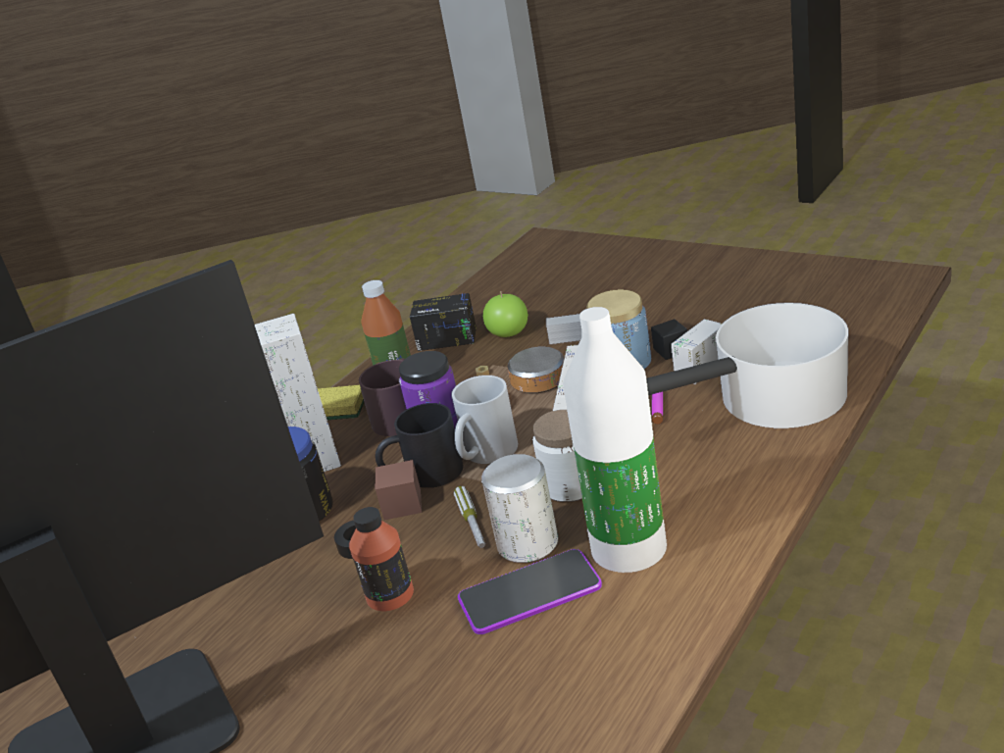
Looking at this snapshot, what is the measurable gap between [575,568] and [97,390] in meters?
0.56

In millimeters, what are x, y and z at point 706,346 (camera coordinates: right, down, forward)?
(290, -42, 1551)

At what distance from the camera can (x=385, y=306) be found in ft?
5.29

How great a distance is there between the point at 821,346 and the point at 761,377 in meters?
0.17

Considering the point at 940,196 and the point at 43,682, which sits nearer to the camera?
the point at 43,682

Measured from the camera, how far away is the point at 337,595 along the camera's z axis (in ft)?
4.25

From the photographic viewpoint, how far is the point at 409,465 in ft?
4.65

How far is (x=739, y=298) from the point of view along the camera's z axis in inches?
68.89

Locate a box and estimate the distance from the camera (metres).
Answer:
(696,345), 1.533 metres

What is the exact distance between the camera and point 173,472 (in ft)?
3.50

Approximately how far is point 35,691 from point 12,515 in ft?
1.14

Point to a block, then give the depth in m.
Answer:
(564,328), 1.715 m

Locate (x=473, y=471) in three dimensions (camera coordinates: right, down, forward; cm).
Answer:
(-3.9, 12.7, 146.5)

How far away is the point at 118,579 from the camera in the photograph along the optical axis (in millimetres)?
1078

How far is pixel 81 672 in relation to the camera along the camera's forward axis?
3.492 feet

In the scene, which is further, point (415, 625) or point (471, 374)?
point (471, 374)

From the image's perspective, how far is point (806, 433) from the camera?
140.9cm

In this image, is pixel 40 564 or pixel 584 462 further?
pixel 584 462

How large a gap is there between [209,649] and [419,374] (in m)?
0.44
